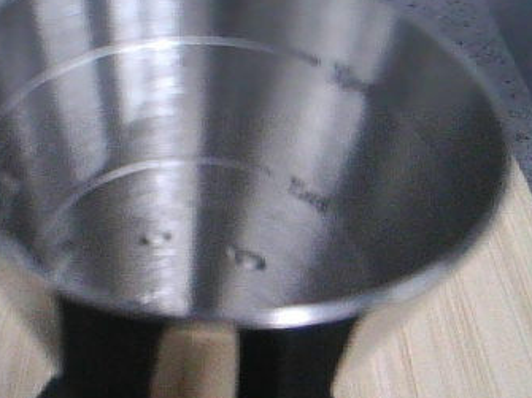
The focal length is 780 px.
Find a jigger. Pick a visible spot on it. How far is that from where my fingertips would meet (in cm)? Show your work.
Where the fingertips would meet: pixel (182, 383), depth ~ 11.6 cm
Jigger: pixel (207, 162), depth ~ 9.8 cm
Ahead = object depth - fingertip depth = 9.8 - 11.6 = -1.8 cm
Right of the fingertips ~ 0.3 cm
Down from the fingertips ~ -3.3 cm
Total distance = sqrt(ahead**2 + right**2 + down**2) = sqrt((-1.8)**2 + 0.3**2 + (-3.3)**2) = 3.8 cm
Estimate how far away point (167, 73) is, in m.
0.092
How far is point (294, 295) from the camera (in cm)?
10.7
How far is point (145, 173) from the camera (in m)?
0.098
